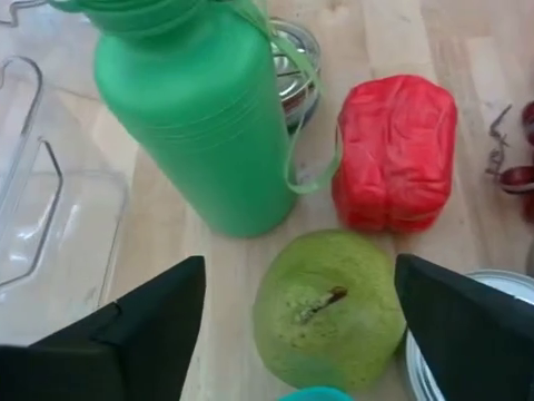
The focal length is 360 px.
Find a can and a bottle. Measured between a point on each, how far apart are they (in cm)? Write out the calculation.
Can: at (516, 284), depth ≈ 17.2 cm
Bottle: at (186, 74), depth ≈ 12.4 cm
Offset in the image plane ≈ 17.0 cm
Depth offset = 17.2 - 12.4 = 4.8 cm
Distance = √(offset in the image plane² + depth offset²) = √(17.0² + 4.8²) = 17.7 cm
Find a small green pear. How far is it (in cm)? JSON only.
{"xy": [328, 319], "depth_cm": 14.7}
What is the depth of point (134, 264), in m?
0.247
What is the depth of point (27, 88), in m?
0.342
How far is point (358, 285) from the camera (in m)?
0.160
